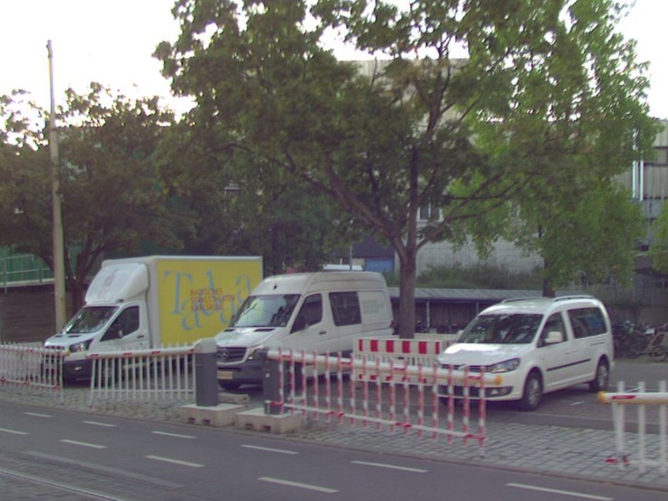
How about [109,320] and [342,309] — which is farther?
[109,320]

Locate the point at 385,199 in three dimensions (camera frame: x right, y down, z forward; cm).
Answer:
(117, -112, 1754)

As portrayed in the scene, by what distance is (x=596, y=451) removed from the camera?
9.22m

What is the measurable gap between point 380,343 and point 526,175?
462 cm

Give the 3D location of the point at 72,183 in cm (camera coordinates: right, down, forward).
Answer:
(-810, -201, 2367)

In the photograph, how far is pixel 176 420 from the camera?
13.1 m

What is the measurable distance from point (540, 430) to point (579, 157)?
7.17m

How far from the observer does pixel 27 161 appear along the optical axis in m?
22.7

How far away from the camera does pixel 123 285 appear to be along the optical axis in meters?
20.2

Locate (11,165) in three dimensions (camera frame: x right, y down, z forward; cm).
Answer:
(-924, -233, 2187)

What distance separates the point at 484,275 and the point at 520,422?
112 ft

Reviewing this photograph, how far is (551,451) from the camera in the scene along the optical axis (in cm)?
948

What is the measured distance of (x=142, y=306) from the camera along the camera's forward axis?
20.4m

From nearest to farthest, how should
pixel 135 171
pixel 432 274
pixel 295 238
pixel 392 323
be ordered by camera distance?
1. pixel 392 323
2. pixel 135 171
3. pixel 295 238
4. pixel 432 274

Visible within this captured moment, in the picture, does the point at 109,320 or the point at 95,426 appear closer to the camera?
the point at 95,426

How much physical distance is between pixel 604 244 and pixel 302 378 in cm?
2038

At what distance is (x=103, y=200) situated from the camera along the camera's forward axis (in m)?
24.0

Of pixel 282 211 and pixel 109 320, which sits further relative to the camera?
pixel 282 211

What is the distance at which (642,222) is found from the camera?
28313 mm

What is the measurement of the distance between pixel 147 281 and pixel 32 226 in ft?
14.1

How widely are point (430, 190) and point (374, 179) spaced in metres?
1.57

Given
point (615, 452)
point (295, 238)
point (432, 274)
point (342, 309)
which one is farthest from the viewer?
point (432, 274)

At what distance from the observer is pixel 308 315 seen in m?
17.1
